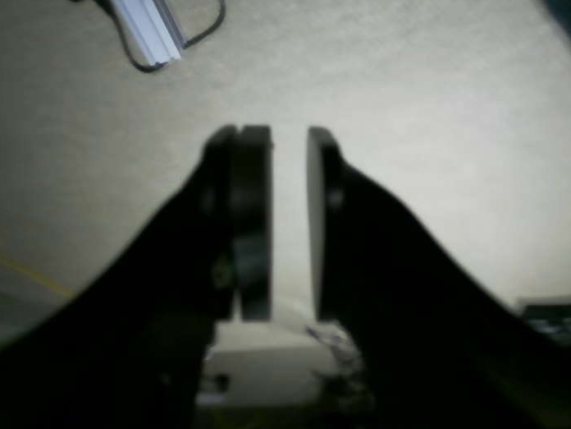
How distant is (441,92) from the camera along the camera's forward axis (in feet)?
2.749

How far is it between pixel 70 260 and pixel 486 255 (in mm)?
1179

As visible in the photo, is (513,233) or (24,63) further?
(513,233)

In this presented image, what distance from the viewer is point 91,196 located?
113.4 cm

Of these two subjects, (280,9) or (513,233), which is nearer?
(280,9)

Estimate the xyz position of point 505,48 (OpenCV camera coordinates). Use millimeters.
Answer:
(381, -288, 761)

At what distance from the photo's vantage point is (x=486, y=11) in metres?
0.716

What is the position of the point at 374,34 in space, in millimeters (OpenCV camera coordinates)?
(154, -311, 760)

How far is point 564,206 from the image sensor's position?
40.97 inches

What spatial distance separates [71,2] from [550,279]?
1.335 m

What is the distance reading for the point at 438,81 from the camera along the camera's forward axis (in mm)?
820

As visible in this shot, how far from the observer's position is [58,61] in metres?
0.850

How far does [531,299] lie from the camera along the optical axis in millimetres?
1334

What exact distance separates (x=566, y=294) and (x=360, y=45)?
101.0 centimetres

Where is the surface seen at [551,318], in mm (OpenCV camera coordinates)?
(800, 311, 1357)

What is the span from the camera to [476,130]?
35.23 inches

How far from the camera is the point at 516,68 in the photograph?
789mm

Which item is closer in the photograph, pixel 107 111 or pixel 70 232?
pixel 107 111

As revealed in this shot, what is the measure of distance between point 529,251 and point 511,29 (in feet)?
2.107

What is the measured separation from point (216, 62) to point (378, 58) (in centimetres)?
29.6

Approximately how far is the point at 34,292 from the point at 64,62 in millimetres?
898
